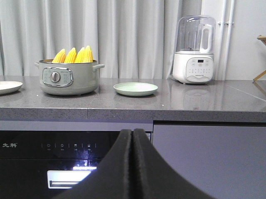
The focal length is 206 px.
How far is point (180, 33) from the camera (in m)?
1.23
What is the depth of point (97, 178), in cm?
6.9
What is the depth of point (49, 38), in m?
1.24
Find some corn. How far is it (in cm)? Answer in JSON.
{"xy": [75, 55], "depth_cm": 97.0}
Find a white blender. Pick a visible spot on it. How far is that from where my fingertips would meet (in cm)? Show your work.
Where the fingertips would meet: pixel (133, 144), depth ≈ 12.0 cm
White blender: pixel (195, 51), depth ≈ 112.8 cm
Forward = object depth - fingertip depth = 112.8 - 12.0 = 100.8 cm
Right of the fingertips ≈ 33.4 cm
Down from the fingertips ≈ -25.7 cm
Distance = √(forward² + right² + down²) = √(100.8² + 33.4² + (-25.7)²) = 109.3 cm
